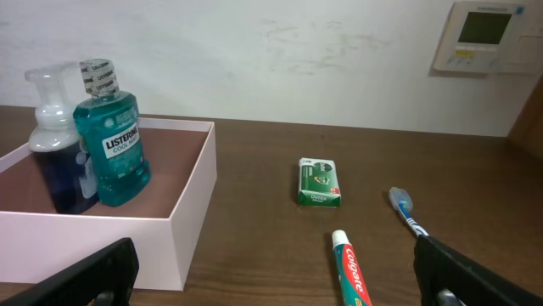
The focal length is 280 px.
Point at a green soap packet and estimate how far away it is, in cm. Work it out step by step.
Position in the image: (319, 194)
Endpoints: (299, 182), (337, 182)
Apparent span = 337 - 299 = 38 px
Physical span ≈ 5.4 cm
Distance from the camera = focal length · physical span / apparent span = 280 · 5.4 / 38 = 39.8 cm
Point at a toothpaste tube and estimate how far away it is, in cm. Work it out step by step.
Position in the image: (351, 280)
Endpoints: (338, 272), (358, 266)
Apparent span = √((358 - 338)² + (272 - 266)²) = 21 px
Physical span ≈ 2.1 cm
Distance from the camera = focal length · physical span / apparent span = 280 · 2.1 / 21 = 28.0 cm
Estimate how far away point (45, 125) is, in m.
0.290
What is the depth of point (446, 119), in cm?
62.3
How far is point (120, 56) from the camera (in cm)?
56.6
